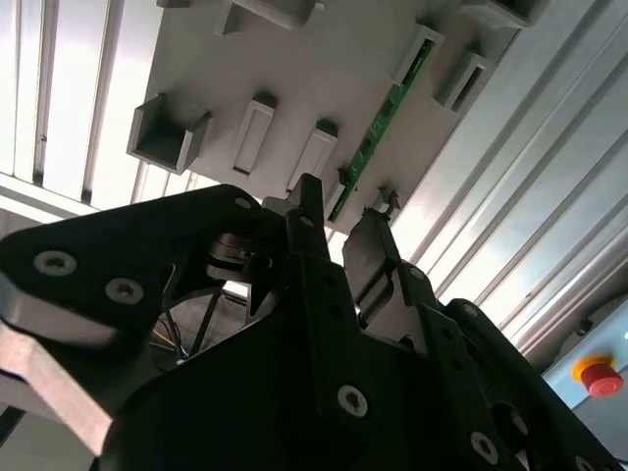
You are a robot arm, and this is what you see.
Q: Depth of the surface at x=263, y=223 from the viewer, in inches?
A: The camera is 5 inches from the surface at x=263, y=223.
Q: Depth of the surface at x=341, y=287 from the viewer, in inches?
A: The camera is 4 inches from the surface at x=341, y=287.
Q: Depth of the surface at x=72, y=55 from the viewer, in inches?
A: The camera is 10 inches from the surface at x=72, y=55.
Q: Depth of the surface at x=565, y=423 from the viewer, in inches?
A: The camera is 4 inches from the surface at x=565, y=423.
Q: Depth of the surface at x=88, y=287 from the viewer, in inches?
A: The camera is 3 inches from the surface at x=88, y=287.
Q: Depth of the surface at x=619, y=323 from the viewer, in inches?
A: The camera is 13 inches from the surface at x=619, y=323.
